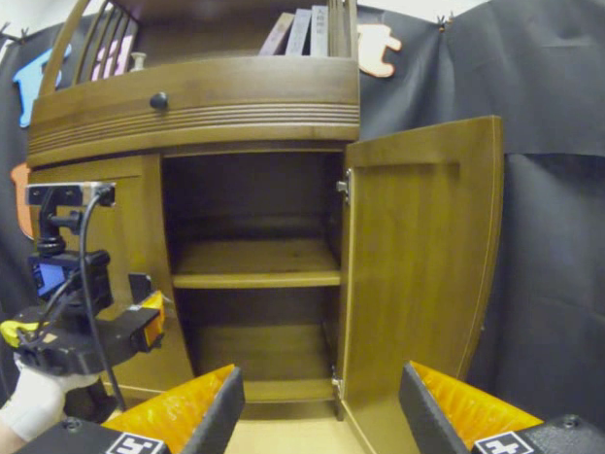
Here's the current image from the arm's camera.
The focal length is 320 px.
### i need the depth for the double-door shoe cabinet located at x=200, y=117
In centimeters, please.
~39.9 centimeters

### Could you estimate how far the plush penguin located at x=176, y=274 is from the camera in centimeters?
plush penguin not found

